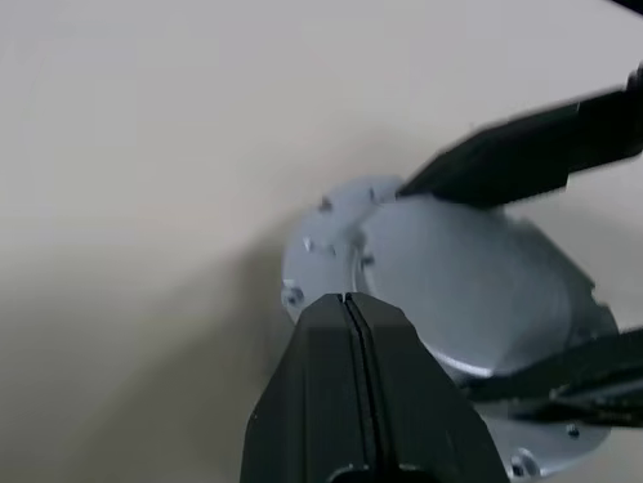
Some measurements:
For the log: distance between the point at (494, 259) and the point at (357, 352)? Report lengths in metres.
0.082 m
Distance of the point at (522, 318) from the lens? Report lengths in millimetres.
128 mm
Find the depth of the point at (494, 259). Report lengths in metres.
0.140 m
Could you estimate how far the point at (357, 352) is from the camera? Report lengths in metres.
0.070 m
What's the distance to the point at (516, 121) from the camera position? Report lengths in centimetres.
14.7 cm
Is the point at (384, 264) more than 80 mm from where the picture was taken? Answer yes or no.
yes
